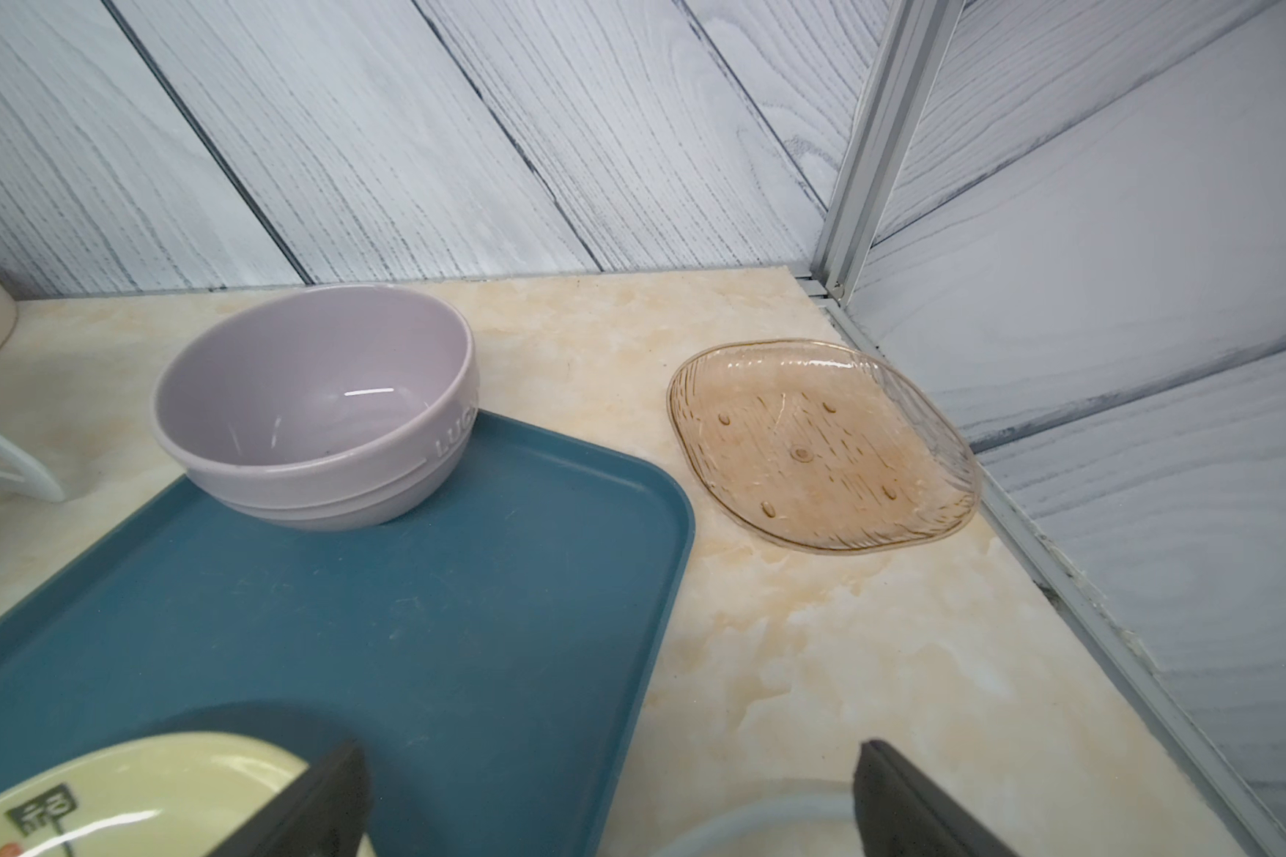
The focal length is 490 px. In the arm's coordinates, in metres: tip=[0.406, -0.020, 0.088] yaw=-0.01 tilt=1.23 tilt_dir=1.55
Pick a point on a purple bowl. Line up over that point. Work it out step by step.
Purple bowl: pixel (314, 404)
Where the gripper would land: (607, 817)
Offset right in the image ≈ -0.151 m
Offset up in the image ≈ 0.159 m
Image right, in the arm's axes = (cos(yaw), sin(yaw)) = (cos(-0.01), sin(-0.01)) = (1.000, -0.010)
Image up, in the arm's axes = (-sin(yaw), cos(yaw)) = (0.010, 1.000)
Move = offset right × image right + offset up × image up = -0.151 × (1.000, -0.010) + 0.159 × (0.010, 1.000) = (-0.149, 0.161) m
New position = tip + move = (0.406, -0.020) + (-0.149, 0.161) = (0.257, 0.141) m
Length of the move = √((-0.149)² + 0.161²) = 0.219 m
Lined up already (within 0.02 m)? 0.219 ≥ 0.02, so no
